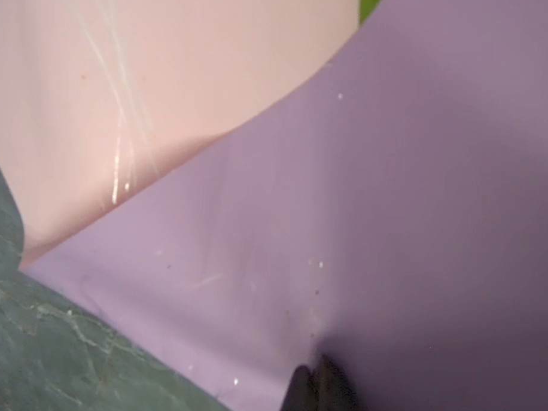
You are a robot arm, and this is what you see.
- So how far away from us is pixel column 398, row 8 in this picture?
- Looks like 6.1cm.
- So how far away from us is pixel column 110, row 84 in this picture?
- Looks like 10.7cm.
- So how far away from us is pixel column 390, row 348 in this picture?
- Looks like 8.6cm.
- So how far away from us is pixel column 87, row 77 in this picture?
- Looks like 11.2cm.
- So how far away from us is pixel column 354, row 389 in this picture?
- Looks like 9.5cm.
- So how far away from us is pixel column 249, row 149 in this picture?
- Looks like 8.8cm.
